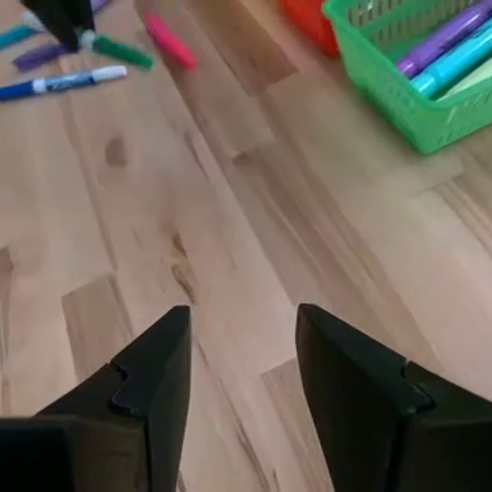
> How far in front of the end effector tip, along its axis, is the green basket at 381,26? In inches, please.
about 9.0 inches
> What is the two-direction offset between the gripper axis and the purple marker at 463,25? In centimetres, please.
15.7 centimetres to the right, then 9.0 centimetres up
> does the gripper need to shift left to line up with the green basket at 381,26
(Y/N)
N
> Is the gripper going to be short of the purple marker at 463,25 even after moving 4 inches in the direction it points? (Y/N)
Y
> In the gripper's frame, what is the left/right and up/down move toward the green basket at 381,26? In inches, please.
4.2 inches to the right, then 3.5 inches up
